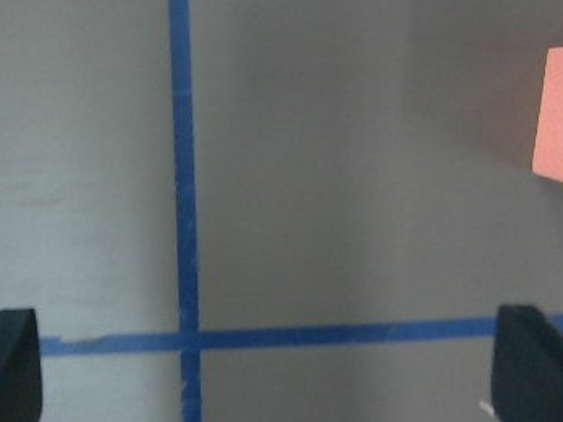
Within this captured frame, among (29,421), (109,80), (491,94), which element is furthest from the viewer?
(491,94)

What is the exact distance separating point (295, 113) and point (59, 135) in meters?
0.111

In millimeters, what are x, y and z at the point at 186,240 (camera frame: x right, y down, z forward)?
(-45, 14, 355)

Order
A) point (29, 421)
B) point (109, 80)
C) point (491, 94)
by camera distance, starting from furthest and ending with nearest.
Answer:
point (491, 94) > point (109, 80) > point (29, 421)

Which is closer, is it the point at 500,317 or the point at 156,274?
the point at 500,317

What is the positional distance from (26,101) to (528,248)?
0.811ft

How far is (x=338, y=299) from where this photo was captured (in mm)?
366

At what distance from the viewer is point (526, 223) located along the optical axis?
37.2cm

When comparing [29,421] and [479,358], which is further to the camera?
[479,358]

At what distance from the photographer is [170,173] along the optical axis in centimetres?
35.0

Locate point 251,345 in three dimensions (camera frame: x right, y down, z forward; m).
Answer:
(-0.015, 0.064, 0.364)

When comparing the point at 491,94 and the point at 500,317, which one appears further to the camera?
the point at 491,94

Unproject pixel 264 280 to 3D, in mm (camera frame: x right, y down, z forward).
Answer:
(-8, 33, 361)

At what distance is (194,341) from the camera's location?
1.186 ft

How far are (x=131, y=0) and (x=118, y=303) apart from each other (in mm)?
143

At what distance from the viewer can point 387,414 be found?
376 millimetres

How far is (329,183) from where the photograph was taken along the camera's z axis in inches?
14.12

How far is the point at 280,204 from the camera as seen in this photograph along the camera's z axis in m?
0.357

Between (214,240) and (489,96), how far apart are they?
146 millimetres

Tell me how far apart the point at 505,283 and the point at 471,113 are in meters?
0.083

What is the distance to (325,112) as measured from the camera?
13.94 inches

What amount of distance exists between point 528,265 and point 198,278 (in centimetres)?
15.7

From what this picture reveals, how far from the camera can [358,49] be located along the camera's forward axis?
0.352 meters
